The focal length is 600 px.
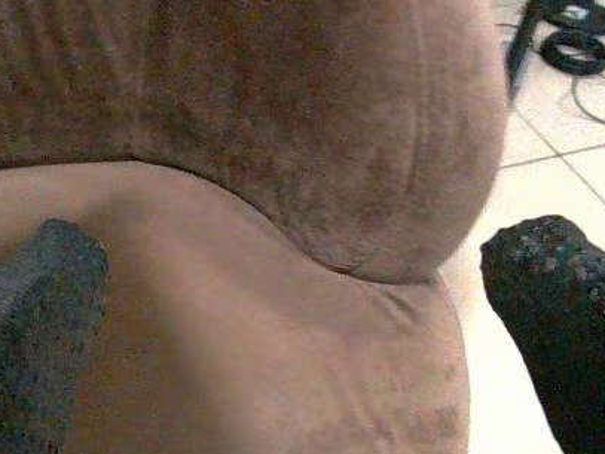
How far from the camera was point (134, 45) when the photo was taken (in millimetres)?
500

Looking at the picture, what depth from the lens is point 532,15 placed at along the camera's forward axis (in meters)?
1.037

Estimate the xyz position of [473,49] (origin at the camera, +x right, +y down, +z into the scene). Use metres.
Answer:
(0.111, -0.115, 0.399)

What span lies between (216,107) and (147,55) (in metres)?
0.076

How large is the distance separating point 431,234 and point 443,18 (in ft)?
0.494

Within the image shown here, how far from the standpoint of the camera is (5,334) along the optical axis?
0.064 meters

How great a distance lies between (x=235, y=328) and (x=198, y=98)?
19.5cm

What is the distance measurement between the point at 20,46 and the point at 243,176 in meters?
0.220

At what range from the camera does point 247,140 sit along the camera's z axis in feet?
1.637

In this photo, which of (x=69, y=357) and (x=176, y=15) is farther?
(x=176, y=15)

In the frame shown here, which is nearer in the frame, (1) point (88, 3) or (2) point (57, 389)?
(2) point (57, 389)

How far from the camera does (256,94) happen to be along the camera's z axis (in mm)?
472

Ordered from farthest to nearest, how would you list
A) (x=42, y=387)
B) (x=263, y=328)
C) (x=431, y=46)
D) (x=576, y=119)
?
(x=576, y=119) → (x=263, y=328) → (x=431, y=46) → (x=42, y=387)

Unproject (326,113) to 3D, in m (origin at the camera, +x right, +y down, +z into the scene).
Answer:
(0.017, -0.082, 0.438)

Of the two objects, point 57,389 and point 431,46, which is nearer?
point 57,389

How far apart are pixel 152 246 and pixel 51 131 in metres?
0.153

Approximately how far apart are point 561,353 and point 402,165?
13.50 inches

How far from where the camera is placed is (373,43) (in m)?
0.406

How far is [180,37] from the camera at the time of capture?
1.592 feet

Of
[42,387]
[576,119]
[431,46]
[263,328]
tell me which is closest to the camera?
[42,387]

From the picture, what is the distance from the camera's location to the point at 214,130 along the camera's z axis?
1.693 ft

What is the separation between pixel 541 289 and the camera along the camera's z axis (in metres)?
0.089

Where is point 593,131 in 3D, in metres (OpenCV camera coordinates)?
(0.573, -0.189, 1.231)
